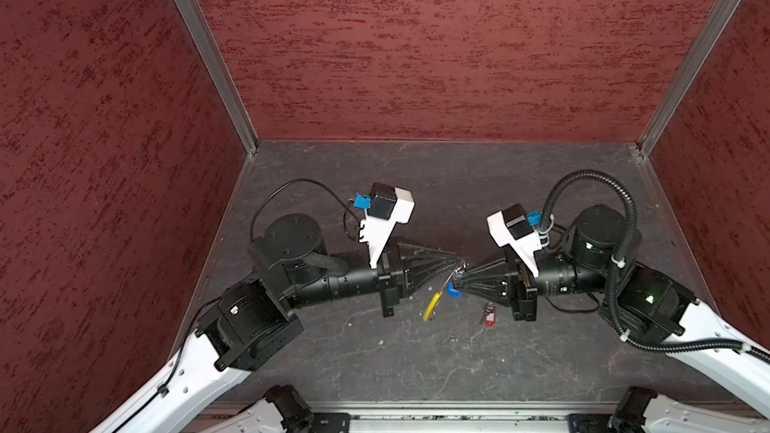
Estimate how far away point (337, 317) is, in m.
0.904
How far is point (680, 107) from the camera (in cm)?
112.4
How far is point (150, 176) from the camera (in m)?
0.823
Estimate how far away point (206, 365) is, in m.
0.418
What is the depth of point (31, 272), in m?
0.581
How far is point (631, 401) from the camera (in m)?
0.680
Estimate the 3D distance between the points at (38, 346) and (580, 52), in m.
1.175
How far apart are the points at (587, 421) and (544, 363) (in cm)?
12.2
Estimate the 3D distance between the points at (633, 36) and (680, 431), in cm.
83.1
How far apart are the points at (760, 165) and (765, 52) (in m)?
0.230
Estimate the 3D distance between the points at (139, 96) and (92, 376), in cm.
50.3
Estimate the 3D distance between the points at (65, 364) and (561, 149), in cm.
118.5
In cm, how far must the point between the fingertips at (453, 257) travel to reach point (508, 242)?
7.4
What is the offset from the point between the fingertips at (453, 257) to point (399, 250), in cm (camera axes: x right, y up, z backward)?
-6.5, 1.5, 3.7
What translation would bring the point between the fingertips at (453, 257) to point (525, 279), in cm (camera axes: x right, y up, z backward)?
9.0, -2.7, 0.7
